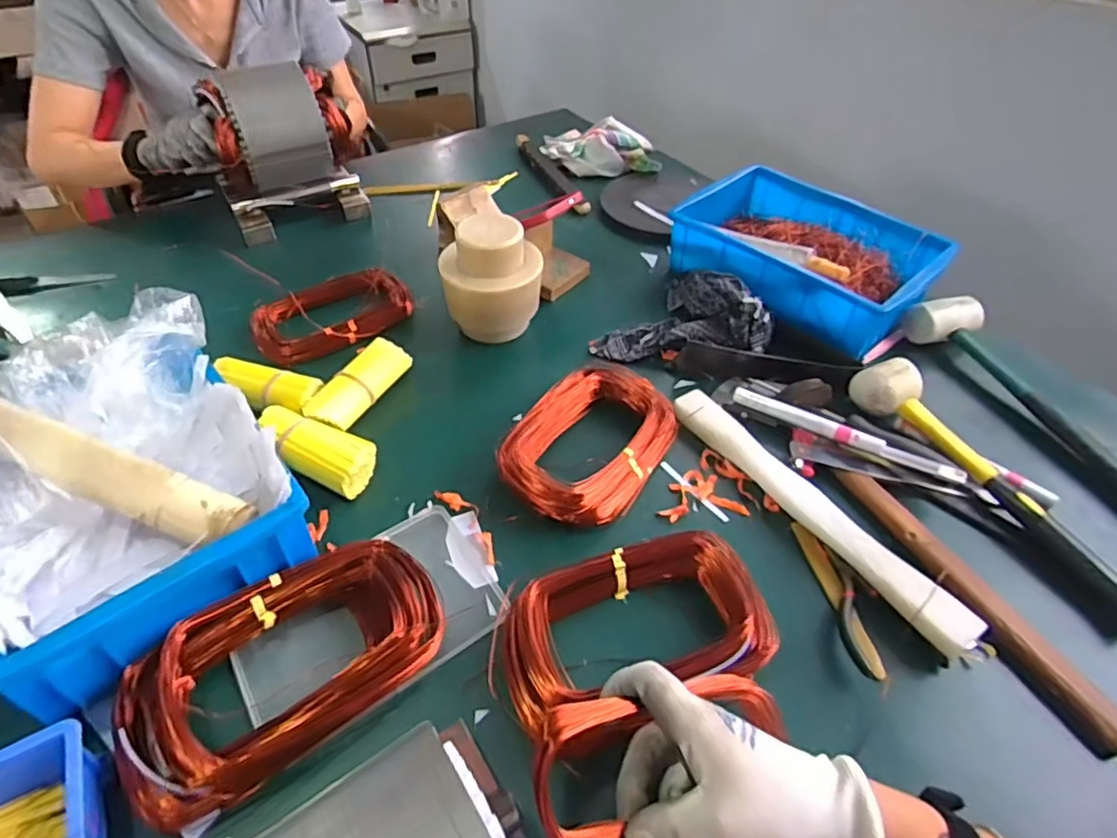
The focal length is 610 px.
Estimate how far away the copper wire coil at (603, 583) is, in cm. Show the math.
Opposite edges: (503, 668), (761, 593)
Physical size ≈ 19.5 cm
Size in pixels = √((761 − 503)² + (668 − 593)²) = 269 px
Distance from the camera = focal length × physical size / size in pixels = 610 × 19.5 / 269 = 44.2 cm
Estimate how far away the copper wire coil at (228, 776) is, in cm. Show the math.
Opposite edges: (119, 783), (421, 563)
Physical size ≈ 25.5 cm
Size in pixels = √((421 − 119)² + (783 − 563)²) = 374 px
Distance from the camera = focal length × physical size / size in pixels = 610 × 25.5 / 374 = 41.6 cm
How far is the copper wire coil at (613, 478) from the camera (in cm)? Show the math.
Opposite edges: (643, 377), (535, 511)
Physical size ≈ 15.9 cm
Size in pixels = √((643 − 535)² + (511 − 377)²) = 172 px
Distance from the camera = focal length × physical size / size in pixels = 610 × 15.9 / 172 = 56.4 cm
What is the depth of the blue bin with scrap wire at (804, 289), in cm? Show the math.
Opposite edges: (690, 196), (913, 306)
Physical size ≈ 31.6 cm
Size in pixels = √((913 − 690)² + (306 − 196)²) = 249 px
Distance from the camera = focal length × physical size / size in pixels = 610 × 31.6 / 249 = 77.4 cm
